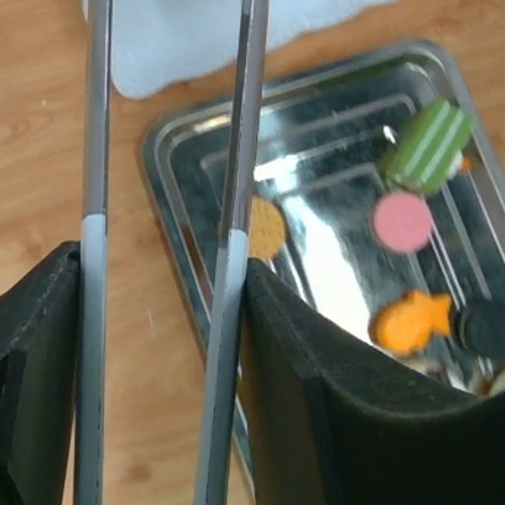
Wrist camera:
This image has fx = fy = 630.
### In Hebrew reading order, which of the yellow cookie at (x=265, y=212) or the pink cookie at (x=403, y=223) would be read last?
The yellow cookie

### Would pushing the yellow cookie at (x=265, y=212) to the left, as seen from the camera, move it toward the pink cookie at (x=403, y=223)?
No

